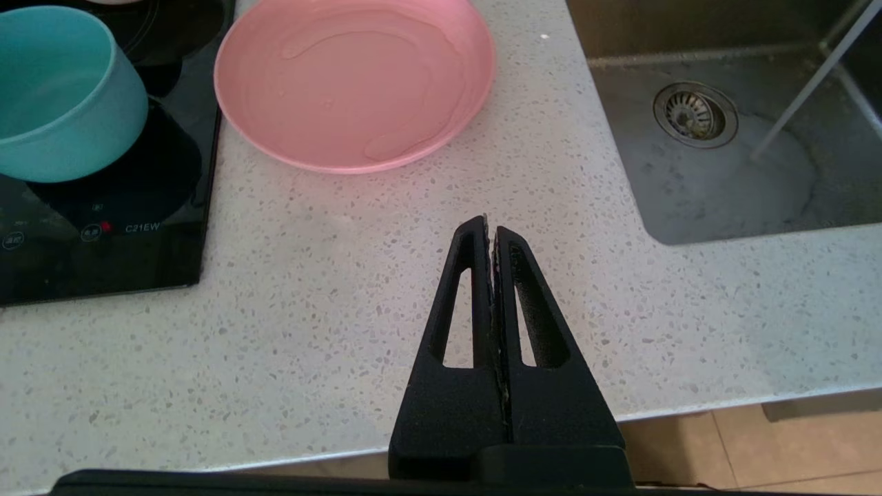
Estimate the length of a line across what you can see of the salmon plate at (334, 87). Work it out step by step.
True size ≈ 19.6 cm
Endpoints: (214, 87), (491, 87)
Apparent size = 491 − 214 = 277 px
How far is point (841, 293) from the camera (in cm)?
28.6
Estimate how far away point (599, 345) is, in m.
0.270
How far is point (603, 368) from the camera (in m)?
0.264
